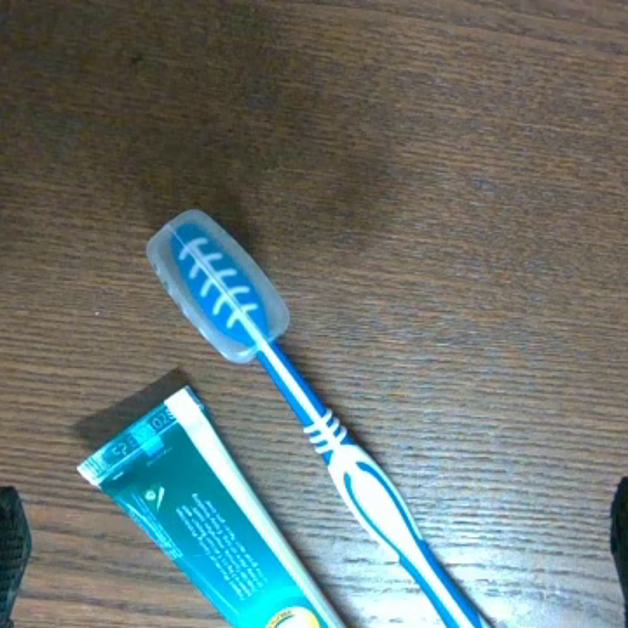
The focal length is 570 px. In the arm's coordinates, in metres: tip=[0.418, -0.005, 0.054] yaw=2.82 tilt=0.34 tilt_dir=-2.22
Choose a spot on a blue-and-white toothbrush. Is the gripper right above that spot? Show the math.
Blue-and-white toothbrush: pixel (220, 288)
Where the gripper would land: (273, 415)
Error right in the picture ≈ -0.013 m
Error up in the picture ≈ 0.037 m
Picture right, in the arm's axes = (cos(yaw), sin(yaw)) = (cos(2.82), sin(2.82)) = (-0.949, 0.316)
Picture up, in the arm's axes = (-sin(yaw), cos(yaw)) = (-0.316, -0.949)
Move = error right × picture right + error up × picture up = -0.013 × (-0.949, 0.316) + 0.037 × (-0.316, -0.949) = (0.001, -0.039) m
New position = tip + move = (0.418, -0.005) + (0.001, -0.039) = (0.419, -0.044) m
Distance to move = √(0.001² + (-0.039)²) = 0.039 m
Lined up (within 0.02 m)? 0.039 ≥ 0.02, so no
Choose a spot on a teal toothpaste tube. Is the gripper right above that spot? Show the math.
Teal toothpaste tube: pixel (166, 471)
Where the gripper would land: (273, 415)
Error right in the picture ≈ -0.028 m
Error up in the picture ≈ -0.011 m
Picture right, in the arm's axes = (cos(yaw), sin(yaw)) = (cos(2.82), sin(2.82)) = (-0.949, 0.316)
Picture up, in the arm's axes = (-sin(yaw), cos(yaw)) = (-0.316, -0.949)
Move = error right × picture right + error up × picture up = -0.028 × (-0.949, 0.316) + (-0.011) × (-0.316, -0.949) = (0.030, 0.002) m
New position = tip + move = (0.418, -0.005) + (0.030, 0.002) = (0.448, -0.003) m
Distance to move = √(0.030² + 0.002²) = 0.030 m
Lined up (within 0.02 m)? 0.030 ≥ 0.02, so no
